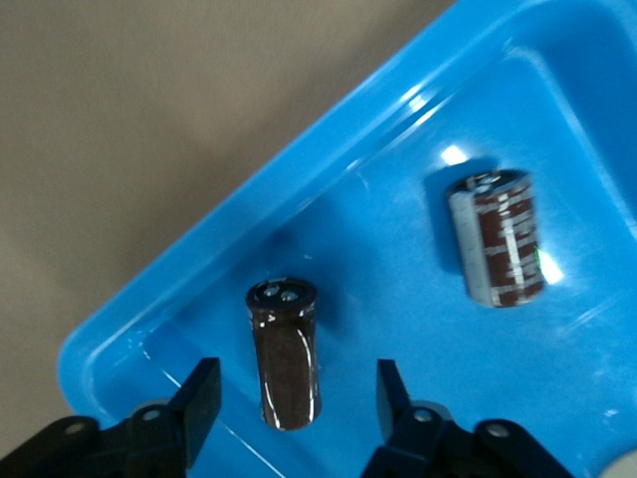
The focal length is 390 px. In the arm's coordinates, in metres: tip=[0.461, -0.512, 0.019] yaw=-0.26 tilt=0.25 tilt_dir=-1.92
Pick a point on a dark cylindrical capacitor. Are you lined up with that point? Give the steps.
Dark cylindrical capacitor: pixel (286, 351)
Spot straight below the gripper: (297, 389)
Offset right in the image ≈ -0.003 m
Offset up in the image ≈ 0.021 m
Image right, in the arm's axes = (cos(yaw), sin(yaw)) = (cos(-0.26), sin(-0.26)) = (0.966, -0.257)
Image up, in the arm's axes = (-sin(yaw), cos(yaw)) = (0.257, 0.966)
Move = offset right · image right + offset up · image up = -0.003 · (0.966, -0.257) + 0.021 · (0.257, 0.966) = (0.002, 0.021) m
New position = tip + move = (0.461, -0.512) + (0.002, 0.021) = (0.463, -0.491) m
Length of the move = √(0.002² + 0.021²) = 0.021 m
Lined up (within 0.02 m)? 0.021 ≥ 0.02, so no
